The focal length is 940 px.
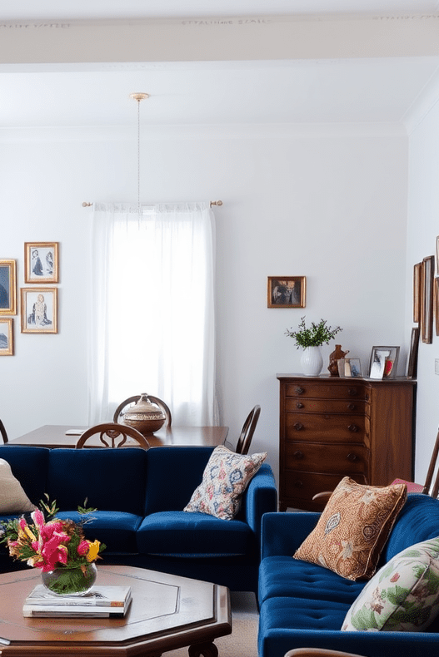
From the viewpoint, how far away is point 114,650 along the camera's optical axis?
3.30 metres

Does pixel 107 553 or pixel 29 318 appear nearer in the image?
pixel 107 553

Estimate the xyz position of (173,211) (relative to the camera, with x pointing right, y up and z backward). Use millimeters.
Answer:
(-377, 944, -7719)

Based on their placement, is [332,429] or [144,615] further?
[332,429]

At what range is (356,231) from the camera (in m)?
7.76

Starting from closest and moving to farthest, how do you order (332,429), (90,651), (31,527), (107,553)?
(90,651) → (31,527) → (107,553) → (332,429)

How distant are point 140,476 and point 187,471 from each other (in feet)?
0.95

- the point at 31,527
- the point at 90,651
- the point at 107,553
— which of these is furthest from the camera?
the point at 107,553

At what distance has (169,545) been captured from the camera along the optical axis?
5.02 metres

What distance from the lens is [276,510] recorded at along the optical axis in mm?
4920

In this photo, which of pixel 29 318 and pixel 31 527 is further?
pixel 29 318

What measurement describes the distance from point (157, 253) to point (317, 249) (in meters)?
1.30

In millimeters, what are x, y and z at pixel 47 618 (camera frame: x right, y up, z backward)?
(-673, -1141, -3587)

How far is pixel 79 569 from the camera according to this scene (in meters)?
3.67

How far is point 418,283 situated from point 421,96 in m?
1.28

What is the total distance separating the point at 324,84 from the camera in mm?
6455

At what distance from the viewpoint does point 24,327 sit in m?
7.80

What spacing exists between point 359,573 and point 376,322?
13.4 feet

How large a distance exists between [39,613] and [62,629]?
0.18m

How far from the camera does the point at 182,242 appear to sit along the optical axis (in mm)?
7705

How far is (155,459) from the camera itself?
5715 mm

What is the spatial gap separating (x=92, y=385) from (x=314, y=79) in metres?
2.98

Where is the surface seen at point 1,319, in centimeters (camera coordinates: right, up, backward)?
(-183, 7, -780)
